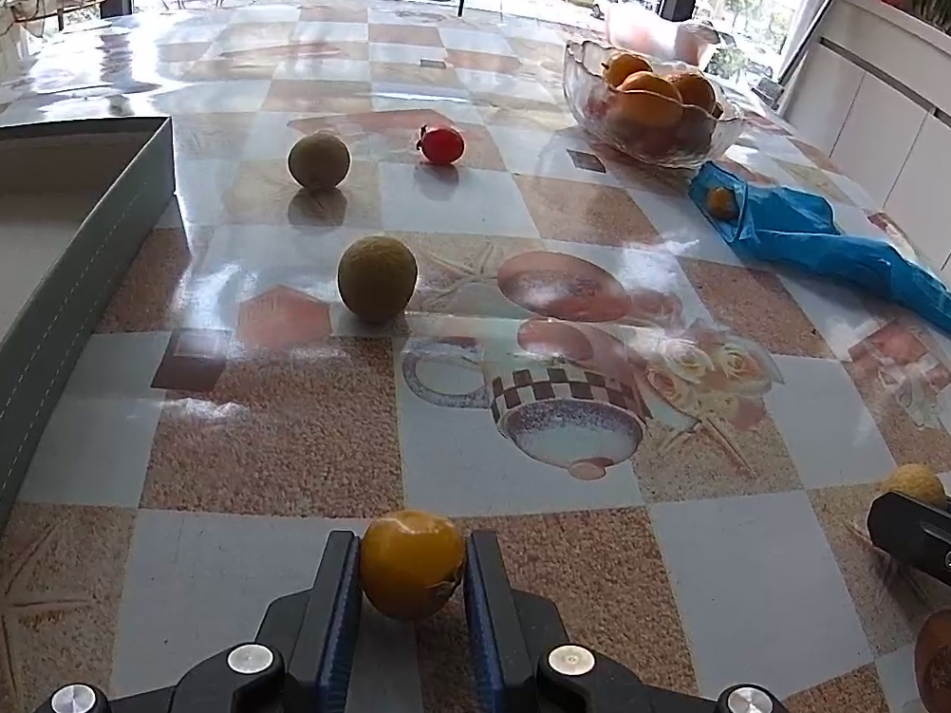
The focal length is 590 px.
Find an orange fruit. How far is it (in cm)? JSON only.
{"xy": [411, 566], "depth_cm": 11.0}
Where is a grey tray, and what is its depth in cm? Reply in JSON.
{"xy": [29, 395], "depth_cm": 13.1}
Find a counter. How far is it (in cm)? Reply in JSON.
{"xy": [599, 509], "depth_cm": 15.0}
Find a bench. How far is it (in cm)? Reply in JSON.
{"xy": [599, 319], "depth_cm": 20.6}
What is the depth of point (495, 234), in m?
0.236
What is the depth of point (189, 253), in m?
0.203
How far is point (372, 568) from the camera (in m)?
0.113
